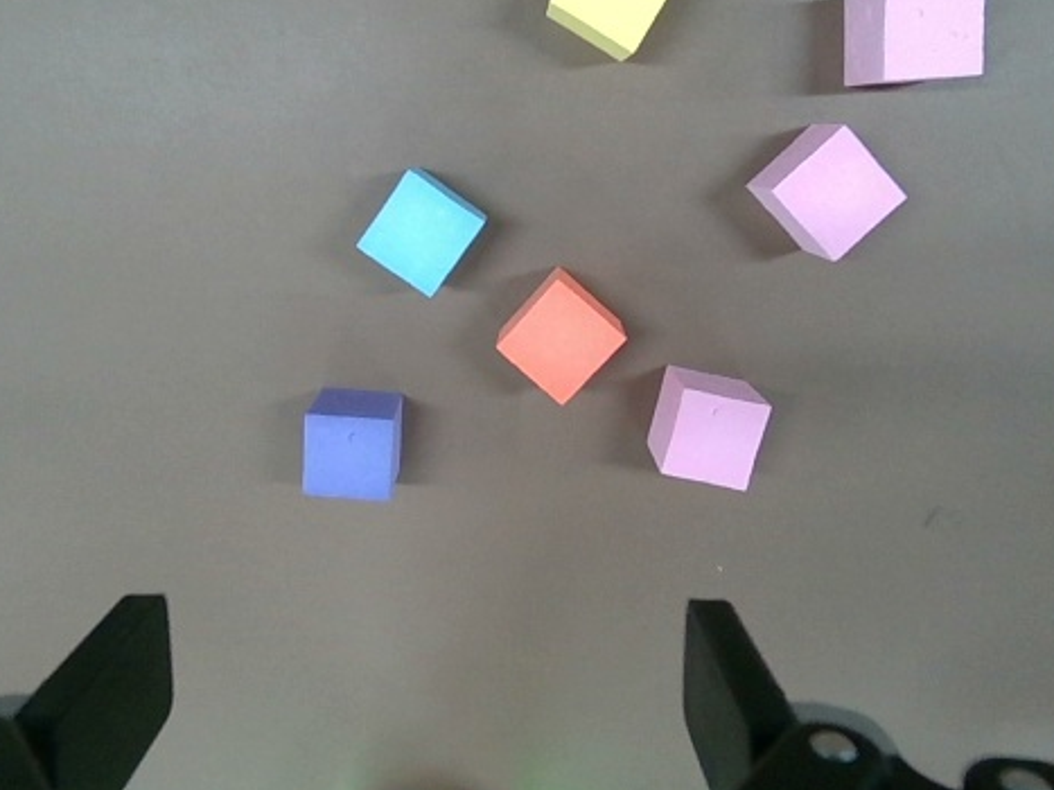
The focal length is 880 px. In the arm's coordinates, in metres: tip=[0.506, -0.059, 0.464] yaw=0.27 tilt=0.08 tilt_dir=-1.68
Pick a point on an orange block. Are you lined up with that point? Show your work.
Orange block: pixel (560, 332)
Spot straight below the gripper: (487, 296)
Gap right in the image ≈ 0.050 m
Gap up in the image ≈ -0.016 m
Image right, in the arm's axes = (cos(yaw), sin(yaw)) = (cos(0.27), sin(0.27)) = (0.964, 0.267)
Image up, in the arm's axes = (-sin(yaw), cos(yaw)) = (-0.267, 0.964)
Move = gap right * image right + gap up * image up = 0.050 * (0.964, 0.267) + (-0.016) * (-0.267, 0.964) = (0.052, -0.002) m
Goal = tip + move = (0.506, -0.059) + (0.052, -0.002) = (0.558, -0.061) m
Distance to move = sqrt(0.052^2 + (-0.002)^2) = 0.052 m
Lined up (within 0.02 m)? 0.052 >= 0.02, so no
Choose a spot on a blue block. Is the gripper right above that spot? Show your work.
Blue block: pixel (425, 224)
Spot straight below the gripper: (487, 296)
Gap right in the image ≈ -0.037 m
Gap up in the image ≈ 0.055 m
Image right, in the arm's axes = (cos(yaw), sin(yaw)) = (cos(0.27), sin(0.27)) = (0.964, 0.267)
Image up, in the arm's axes = (-sin(yaw), cos(yaw)) = (-0.267, 0.964)
Move = gap right * image right + gap up * image up = -0.037 * (0.964, 0.267) + 0.055 * (-0.267, 0.964) = (-0.050, 0.043) m
Goal = tip + move = (0.506, -0.059) + (-0.050, 0.043) = (0.456, -0.016) m
Distance to move = sqrt((-0.050)^2 + 0.043^2) = 0.066 m
Lined up (within 0.02 m)? 0.066 >= 0.02, so no
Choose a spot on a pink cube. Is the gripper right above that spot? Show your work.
Pink cube: pixel (707, 432)
Spot straight below the gripper: (487, 296)
Gap right in the image ≈ 0.147 m
Gap up in the image ≈ -0.085 m
Image right, in the arm's axes = (cos(yaw), sin(yaw)) = (cos(0.27), sin(0.27)) = (0.964, 0.267)
Image up, in the arm's axes = (-sin(yaw), cos(yaw)) = (-0.267, 0.964)
Move = gap right * image right + gap up * image up = 0.147 * (0.964, 0.267) + (-0.085) * (-0.267, 0.964) = (0.164, -0.043) m
Goal = tip + move = (0.506, -0.059) + (0.164, -0.043) = (0.670, -0.102) m
Distance to move = sqrt(0.164^2 + (-0.043)^2) = 0.170 m
Lined up (within 0.02 m)? 0.170 >= 0.02, so no
